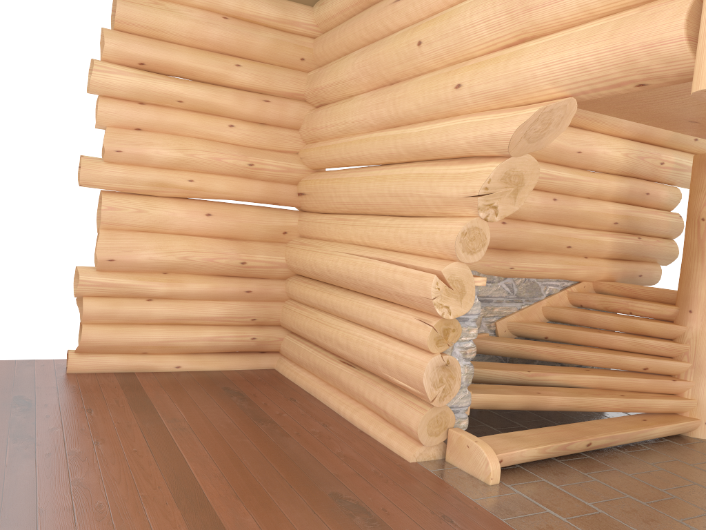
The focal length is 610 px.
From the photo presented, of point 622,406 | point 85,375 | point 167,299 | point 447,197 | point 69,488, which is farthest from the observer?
point 167,299

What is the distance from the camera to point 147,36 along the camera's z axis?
6534 mm

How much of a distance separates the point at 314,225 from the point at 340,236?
0.68 m

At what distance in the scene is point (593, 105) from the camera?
206 inches

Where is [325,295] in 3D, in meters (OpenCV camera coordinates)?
(-0.29, 0.33, 6.50)

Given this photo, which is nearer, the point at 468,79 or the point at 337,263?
the point at 468,79

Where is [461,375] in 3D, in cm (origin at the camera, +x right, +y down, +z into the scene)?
(90, 91, 504)

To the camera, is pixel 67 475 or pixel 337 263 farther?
pixel 337 263

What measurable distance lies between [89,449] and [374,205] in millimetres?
3196

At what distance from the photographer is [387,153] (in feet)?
18.5

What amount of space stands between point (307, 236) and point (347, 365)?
1.88 metres

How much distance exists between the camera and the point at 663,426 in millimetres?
5873

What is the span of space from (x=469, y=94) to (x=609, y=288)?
3822mm

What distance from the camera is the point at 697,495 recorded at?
474cm

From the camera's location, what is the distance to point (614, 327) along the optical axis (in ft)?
22.1

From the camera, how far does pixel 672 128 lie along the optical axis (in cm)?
585

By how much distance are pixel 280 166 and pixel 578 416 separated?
4.39m

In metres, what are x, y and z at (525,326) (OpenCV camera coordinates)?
(1.91, 0.68, 6.79)

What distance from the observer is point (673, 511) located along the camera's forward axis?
14.4ft

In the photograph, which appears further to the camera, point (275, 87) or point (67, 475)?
point (275, 87)

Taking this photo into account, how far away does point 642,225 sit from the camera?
299 inches

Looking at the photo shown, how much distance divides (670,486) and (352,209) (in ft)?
12.3

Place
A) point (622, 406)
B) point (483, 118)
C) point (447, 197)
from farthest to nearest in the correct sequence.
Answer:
point (622, 406) → point (447, 197) → point (483, 118)
